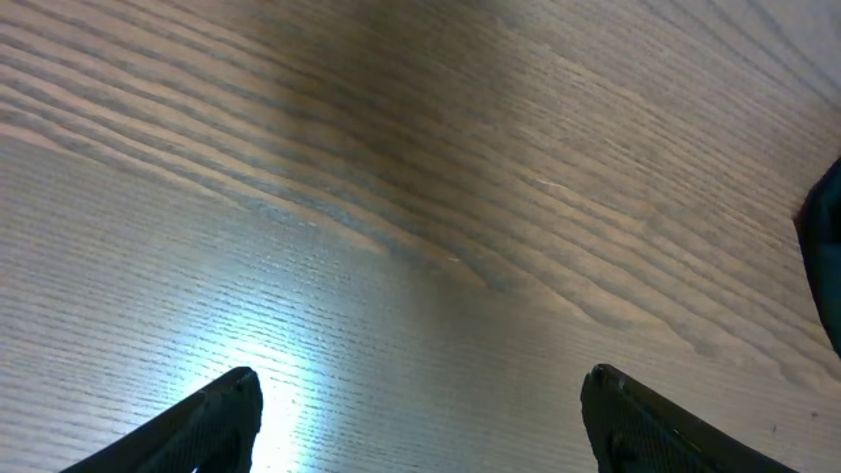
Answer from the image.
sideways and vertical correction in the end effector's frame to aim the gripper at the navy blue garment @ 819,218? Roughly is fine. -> You'd move 28 centimetres right and 5 centimetres down.
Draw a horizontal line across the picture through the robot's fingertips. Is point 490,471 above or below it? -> In the picture, point 490,471 is below the robot's fingertips.
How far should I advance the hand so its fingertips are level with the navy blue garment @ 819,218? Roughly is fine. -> I'd say 20 centimetres.
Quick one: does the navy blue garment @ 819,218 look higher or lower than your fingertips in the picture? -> The navy blue garment @ 819,218 is higher in the picture.
